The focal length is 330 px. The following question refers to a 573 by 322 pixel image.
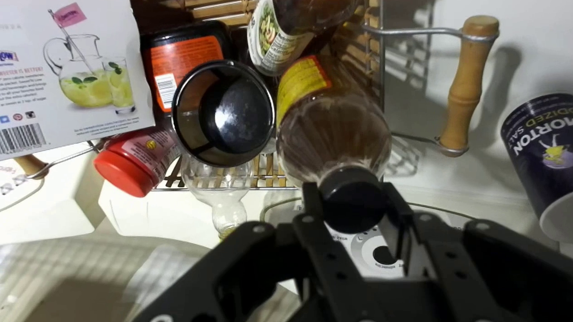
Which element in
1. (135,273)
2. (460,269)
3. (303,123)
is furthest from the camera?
(135,273)

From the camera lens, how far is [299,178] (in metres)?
0.19

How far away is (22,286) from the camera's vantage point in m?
0.76

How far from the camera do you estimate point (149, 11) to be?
13.86 inches

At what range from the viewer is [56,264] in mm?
785

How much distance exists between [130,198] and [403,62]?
0.42m

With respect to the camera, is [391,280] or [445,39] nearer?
[391,280]

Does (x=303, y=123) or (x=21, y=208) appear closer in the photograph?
(x=303, y=123)

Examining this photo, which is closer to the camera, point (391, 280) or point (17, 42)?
point (391, 280)

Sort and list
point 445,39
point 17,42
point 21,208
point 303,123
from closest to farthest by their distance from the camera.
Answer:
point 303,123
point 17,42
point 445,39
point 21,208

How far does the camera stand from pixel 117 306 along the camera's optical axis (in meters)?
0.71

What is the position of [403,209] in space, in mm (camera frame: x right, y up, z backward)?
(48, -20, -136)

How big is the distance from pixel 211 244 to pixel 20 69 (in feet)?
1.18

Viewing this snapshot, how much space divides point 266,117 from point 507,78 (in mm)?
264

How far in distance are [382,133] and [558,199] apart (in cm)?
21.4

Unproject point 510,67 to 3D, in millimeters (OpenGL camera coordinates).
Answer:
(230, 96, -341)

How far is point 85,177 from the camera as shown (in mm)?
525

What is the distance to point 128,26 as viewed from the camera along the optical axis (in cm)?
29.2

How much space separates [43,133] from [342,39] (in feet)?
0.86

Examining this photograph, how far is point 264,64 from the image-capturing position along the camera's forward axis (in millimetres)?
272

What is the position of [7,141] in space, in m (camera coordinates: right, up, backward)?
(-0.225, 0.016, -0.272)

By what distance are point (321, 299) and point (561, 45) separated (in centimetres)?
37.4

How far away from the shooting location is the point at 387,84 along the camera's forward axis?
1.249 feet
